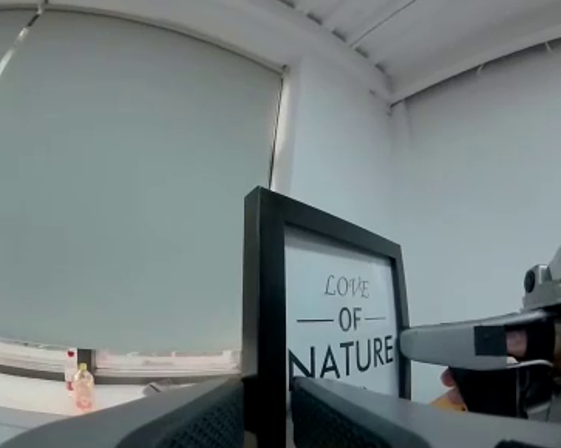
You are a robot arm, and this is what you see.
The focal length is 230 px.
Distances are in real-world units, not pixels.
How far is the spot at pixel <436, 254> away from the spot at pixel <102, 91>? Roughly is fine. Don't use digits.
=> two hundred sixty-seven centimetres
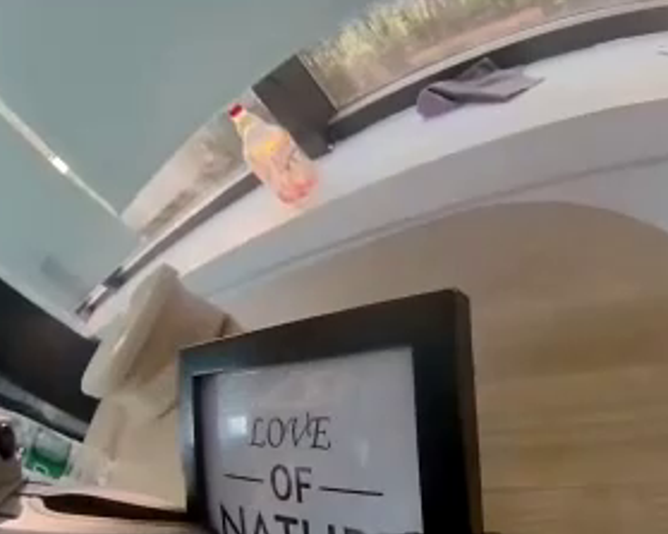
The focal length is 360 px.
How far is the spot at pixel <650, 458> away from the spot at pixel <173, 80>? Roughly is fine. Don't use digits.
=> one hundred twenty-two centimetres
